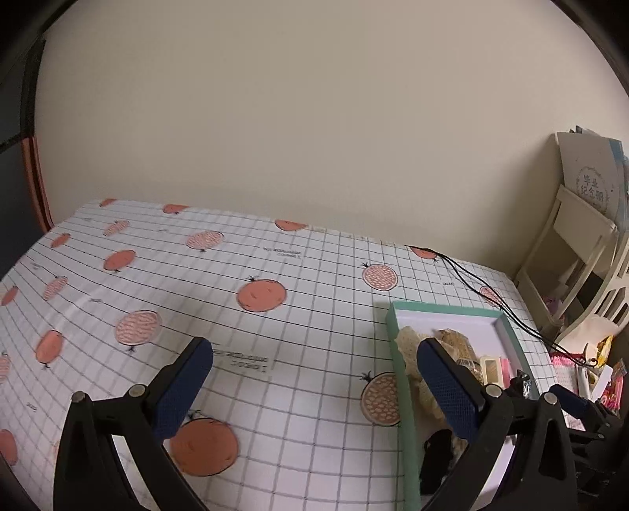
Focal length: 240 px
In this image, the depth of the spot at column 427, row 346 is roughly 0.095 metres.
Looking at the spot at column 206, row 388 and the spot at column 120, row 184, the one further back is the spot at column 120, row 184.
Seen from the camera, the spot at column 448, row 192 lies at a depth of 0.449 metres.
Along the camera's viewing axis, the spot at column 280, row 203 is 0.517 metres out.
The 3D distance between the spot at column 448, row 192 and the spot at column 280, row 203 comes to 0.374 metres.
